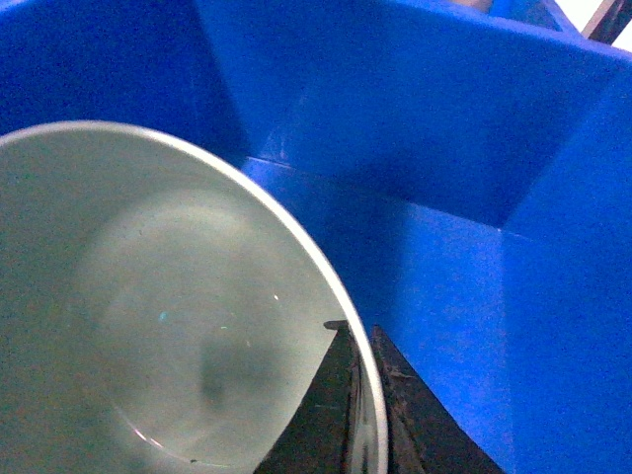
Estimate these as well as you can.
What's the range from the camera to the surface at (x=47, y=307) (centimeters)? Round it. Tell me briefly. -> Close to 11 cm.
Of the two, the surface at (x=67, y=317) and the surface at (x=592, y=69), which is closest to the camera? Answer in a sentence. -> It's the surface at (x=67, y=317).
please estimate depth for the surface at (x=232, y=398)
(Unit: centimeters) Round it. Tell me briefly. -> Somewhere near 12 cm.
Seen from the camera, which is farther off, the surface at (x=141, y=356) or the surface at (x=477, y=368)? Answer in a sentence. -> The surface at (x=477, y=368) is farther.
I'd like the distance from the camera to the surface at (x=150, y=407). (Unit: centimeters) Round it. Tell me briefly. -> 12 cm, roughly.
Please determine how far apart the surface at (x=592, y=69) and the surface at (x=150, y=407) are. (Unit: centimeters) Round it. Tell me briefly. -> About 32 cm apart.
